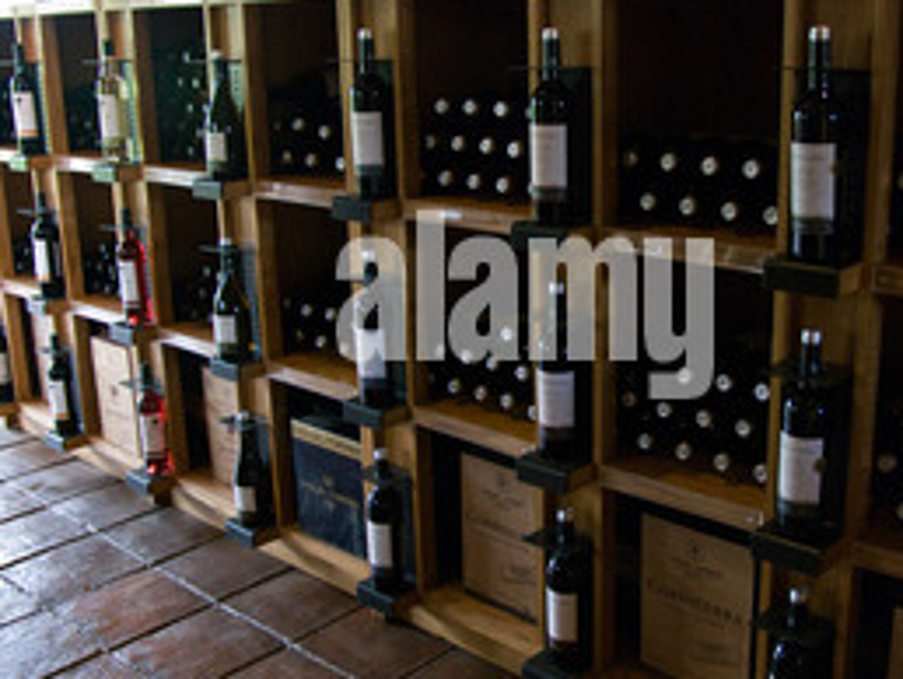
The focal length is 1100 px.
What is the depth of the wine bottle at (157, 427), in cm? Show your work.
Edges: (144, 362), (159, 478)
Actual size ≈ 37.6 cm
Size in pixels = √((159 - 144)² + (478 - 362)²) = 117 px
Distance = focal length · actual size / size in pixels = 1100 · 37.6 / 117 = 353.5 cm
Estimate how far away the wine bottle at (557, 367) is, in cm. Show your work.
Edges: (556, 279), (556, 459)
Actual size ≈ 37.9 cm
Size in pixels = 459 - 279 = 180 px
Distance = focal length · actual size / size in pixels = 1100 · 37.9 / 180 = 231.6 cm
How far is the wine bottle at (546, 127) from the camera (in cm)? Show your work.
Edges: (550, 27), (549, 228)
Actual size ≈ 39.6 cm
Size in pixels = √((550 - 549)² + (228 - 27)²) = 201 px
Distance = focal length · actual size / size in pixels = 1100 · 39.6 / 201 = 216.7 cm
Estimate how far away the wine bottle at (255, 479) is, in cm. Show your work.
Edges: (245, 410), (255, 532)
Actual size ≈ 35.8 cm
Size in pixels = √((255 - 245)² + (532 - 410)²) = 122 px
Distance = focal length · actual size / size in pixels = 1100 · 35.8 / 122 = 322.8 cm
